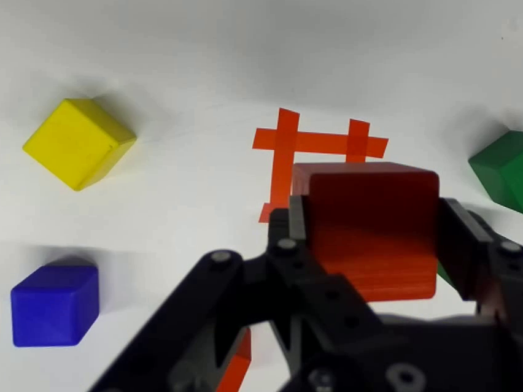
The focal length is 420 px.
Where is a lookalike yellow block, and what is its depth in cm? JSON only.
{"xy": [81, 141], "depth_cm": 30.3}
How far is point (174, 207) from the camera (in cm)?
36.7
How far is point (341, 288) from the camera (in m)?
0.098
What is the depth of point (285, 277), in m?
0.108
